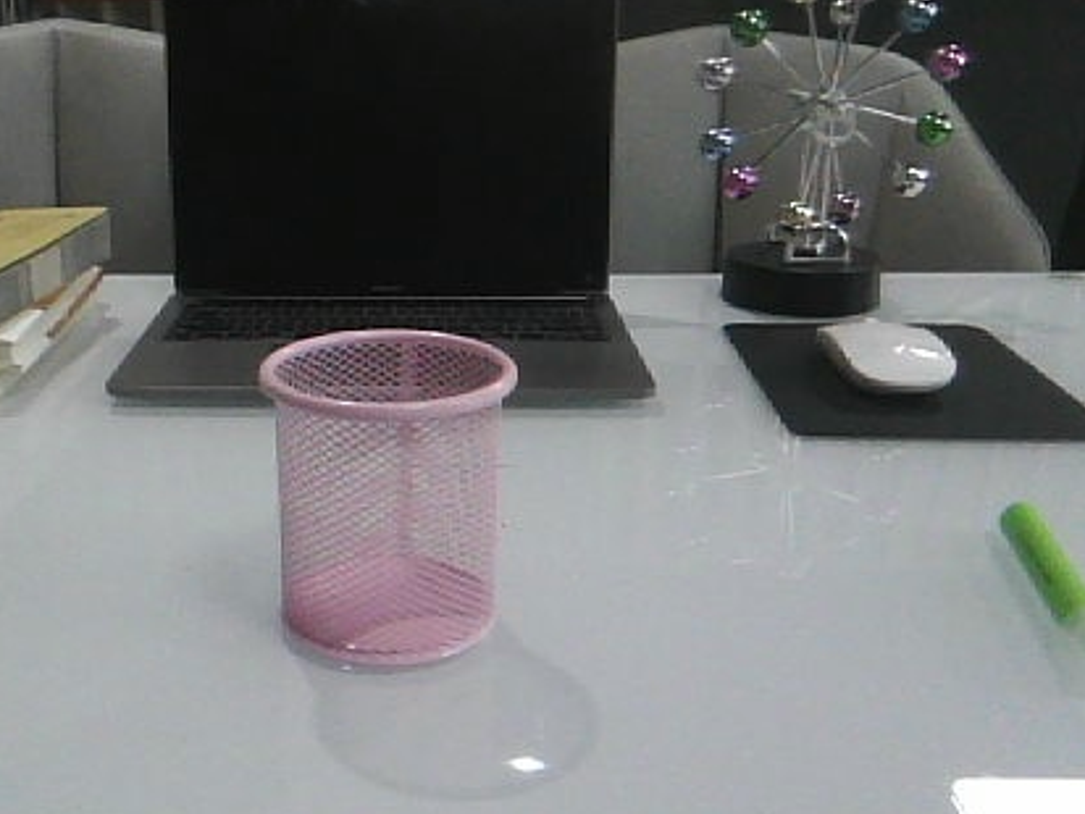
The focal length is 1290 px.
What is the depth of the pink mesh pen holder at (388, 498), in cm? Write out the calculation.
Physical size ≈ 13.0 cm
Edges: (388, 329), (388, 668)
Apparent size = 668 − 329 = 339 px
Depth = focal length × physical size ÷ apparent size = 1290 × 13.0 ÷ 339 = 49.5 cm
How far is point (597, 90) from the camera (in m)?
0.861
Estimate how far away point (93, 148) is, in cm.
125.3
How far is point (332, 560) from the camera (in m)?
0.441
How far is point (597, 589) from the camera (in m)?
0.515
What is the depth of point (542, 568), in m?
0.533
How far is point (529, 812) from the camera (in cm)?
38.4
